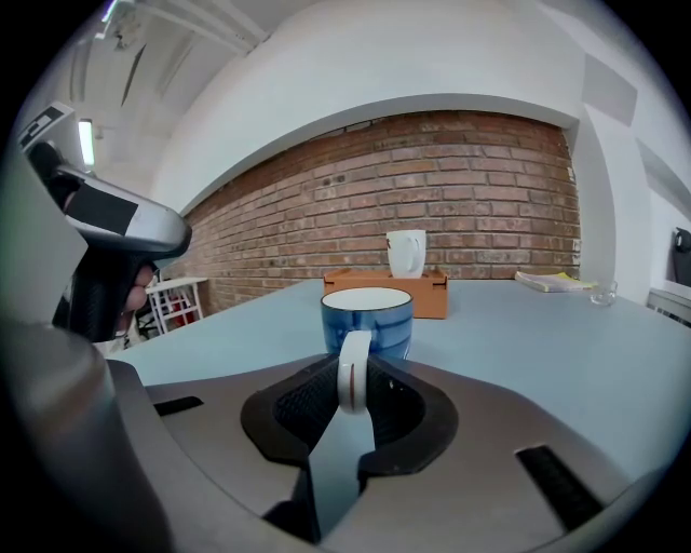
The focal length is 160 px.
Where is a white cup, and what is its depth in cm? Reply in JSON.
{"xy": [407, 251], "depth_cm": 27.3}
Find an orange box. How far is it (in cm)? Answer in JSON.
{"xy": [389, 282], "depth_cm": 28.4}
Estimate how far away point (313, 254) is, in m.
0.75
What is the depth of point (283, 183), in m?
0.75
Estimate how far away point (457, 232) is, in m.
0.52
